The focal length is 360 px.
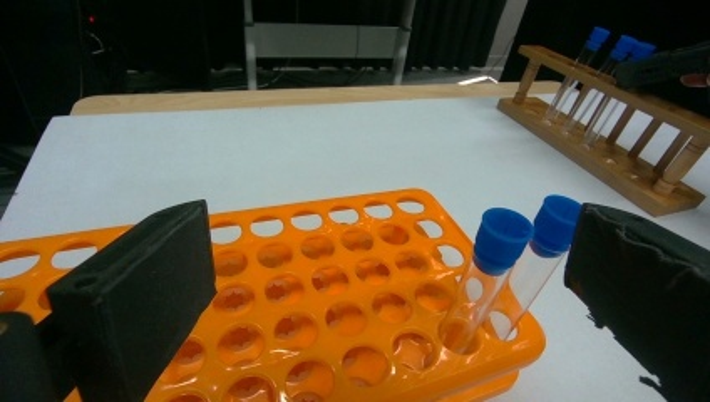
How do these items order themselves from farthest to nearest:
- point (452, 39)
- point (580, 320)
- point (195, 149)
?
point (452, 39)
point (195, 149)
point (580, 320)

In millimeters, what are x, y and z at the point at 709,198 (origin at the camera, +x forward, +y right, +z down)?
(380, 373, -4)

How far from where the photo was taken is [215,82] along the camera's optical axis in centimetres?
192.7

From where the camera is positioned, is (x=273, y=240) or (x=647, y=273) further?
(x=273, y=240)

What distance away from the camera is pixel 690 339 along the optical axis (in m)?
0.06

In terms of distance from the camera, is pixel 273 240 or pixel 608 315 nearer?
pixel 608 315

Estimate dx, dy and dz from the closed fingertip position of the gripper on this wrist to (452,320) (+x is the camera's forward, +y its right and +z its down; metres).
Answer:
(0.039, 0.032, 0.042)

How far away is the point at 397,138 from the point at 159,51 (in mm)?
1641

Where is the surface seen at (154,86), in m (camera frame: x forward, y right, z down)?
(1.799, -0.996, -0.576)

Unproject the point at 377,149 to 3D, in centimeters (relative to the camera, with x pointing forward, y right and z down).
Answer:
(37.8, 2.3, -5.4)

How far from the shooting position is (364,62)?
2307mm

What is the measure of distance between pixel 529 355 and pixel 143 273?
0.16 metres

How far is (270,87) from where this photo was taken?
6.461 feet

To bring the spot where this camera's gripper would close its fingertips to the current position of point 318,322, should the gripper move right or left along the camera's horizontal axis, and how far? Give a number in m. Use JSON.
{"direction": "left", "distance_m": 0.025}

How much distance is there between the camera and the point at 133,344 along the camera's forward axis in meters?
0.06

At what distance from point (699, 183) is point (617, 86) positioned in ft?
0.52

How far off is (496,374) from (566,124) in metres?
0.39

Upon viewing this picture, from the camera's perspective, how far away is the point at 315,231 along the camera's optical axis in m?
0.20

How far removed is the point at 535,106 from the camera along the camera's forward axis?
0.49 metres

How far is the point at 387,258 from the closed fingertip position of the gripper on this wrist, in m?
0.08

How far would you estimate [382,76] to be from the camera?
231.0 cm

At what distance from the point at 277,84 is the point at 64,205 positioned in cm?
188.0

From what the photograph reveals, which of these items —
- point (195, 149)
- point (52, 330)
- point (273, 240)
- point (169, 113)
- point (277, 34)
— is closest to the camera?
point (52, 330)

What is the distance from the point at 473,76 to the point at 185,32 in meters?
1.91

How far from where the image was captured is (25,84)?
3.607ft

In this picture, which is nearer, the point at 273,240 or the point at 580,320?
the point at 273,240

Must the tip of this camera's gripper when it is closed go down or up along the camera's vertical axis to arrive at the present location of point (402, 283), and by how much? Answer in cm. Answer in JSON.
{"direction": "down", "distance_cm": 3.3}
